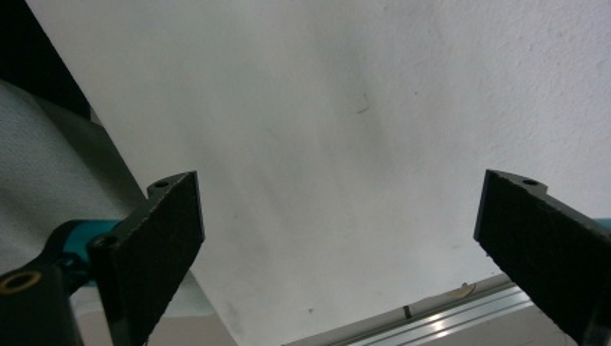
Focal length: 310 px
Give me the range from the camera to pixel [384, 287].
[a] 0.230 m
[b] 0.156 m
b
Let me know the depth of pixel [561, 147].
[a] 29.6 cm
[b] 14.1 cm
b
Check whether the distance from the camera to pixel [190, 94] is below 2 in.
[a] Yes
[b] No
b
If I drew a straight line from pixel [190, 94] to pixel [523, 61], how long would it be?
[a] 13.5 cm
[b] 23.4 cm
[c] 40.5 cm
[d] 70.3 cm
a
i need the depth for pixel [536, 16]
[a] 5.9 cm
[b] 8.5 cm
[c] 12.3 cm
c
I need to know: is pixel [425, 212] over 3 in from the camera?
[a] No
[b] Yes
b
